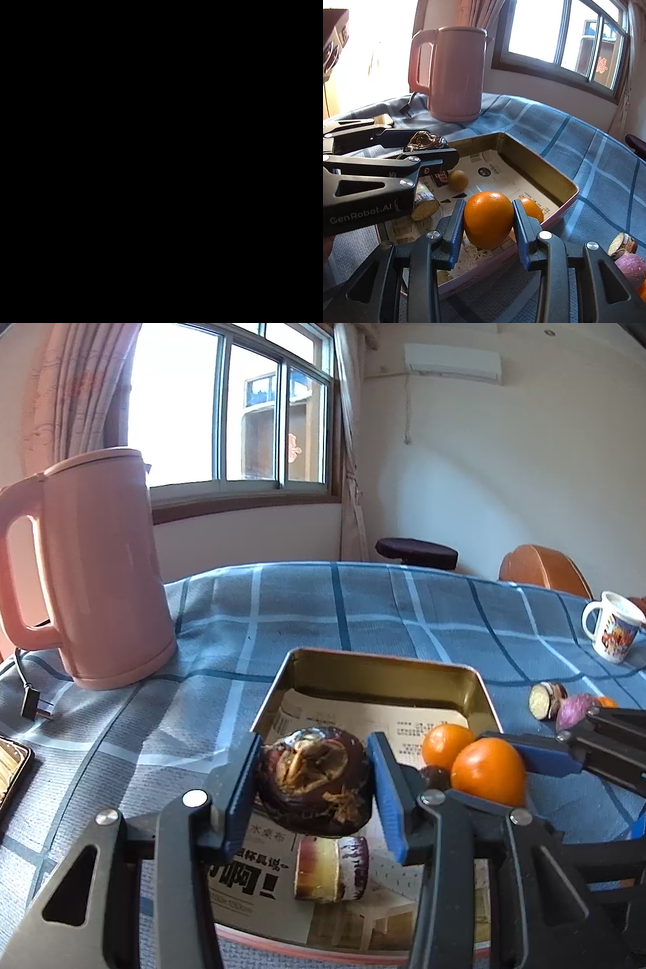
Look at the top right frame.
Euclidean distance the orange at 488,219 to the small yellowish round fruit at 458,180 = 10.5 centimetres.
depth reading for the small yellowish round fruit at 458,180 = 19.0 centimetres.
the small yellowish round fruit at 458,180 width across = 2.7 centimetres.
depth to the orange at 488,219 = 9.2 centimetres.
